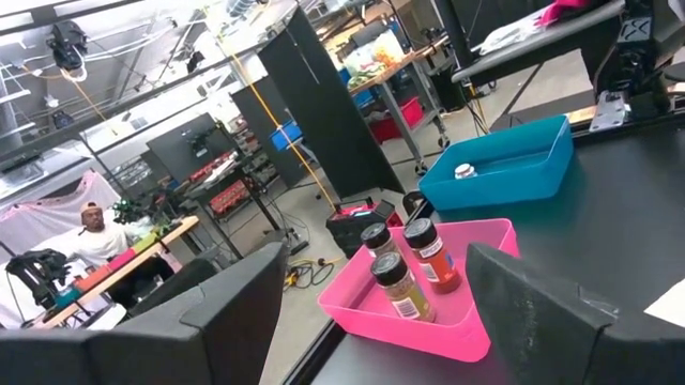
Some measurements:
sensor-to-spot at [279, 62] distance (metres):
3.17
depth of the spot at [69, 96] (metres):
4.11
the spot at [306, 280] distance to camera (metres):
2.69
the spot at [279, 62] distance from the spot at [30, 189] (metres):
3.12
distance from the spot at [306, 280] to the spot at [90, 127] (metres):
3.52
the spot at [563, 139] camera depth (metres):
0.59
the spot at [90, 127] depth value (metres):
4.19
